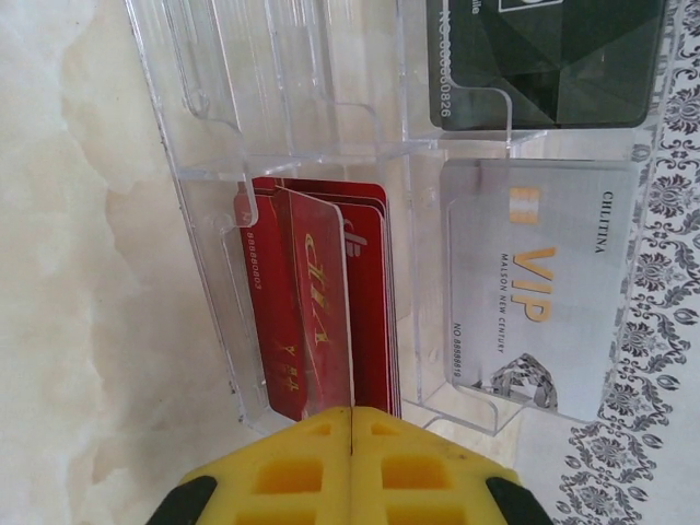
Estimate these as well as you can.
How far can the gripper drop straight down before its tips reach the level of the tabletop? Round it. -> 7 cm
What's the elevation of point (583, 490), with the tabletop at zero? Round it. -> 6 cm
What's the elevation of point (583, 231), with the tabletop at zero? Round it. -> 9 cm
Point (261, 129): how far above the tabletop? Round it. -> 0 cm
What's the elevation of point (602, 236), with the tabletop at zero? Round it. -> 9 cm
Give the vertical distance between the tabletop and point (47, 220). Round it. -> 0 cm
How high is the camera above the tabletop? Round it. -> 12 cm
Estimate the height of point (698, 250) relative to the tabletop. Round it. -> 9 cm
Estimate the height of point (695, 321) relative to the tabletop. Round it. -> 10 cm
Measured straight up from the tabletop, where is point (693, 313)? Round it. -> 10 cm
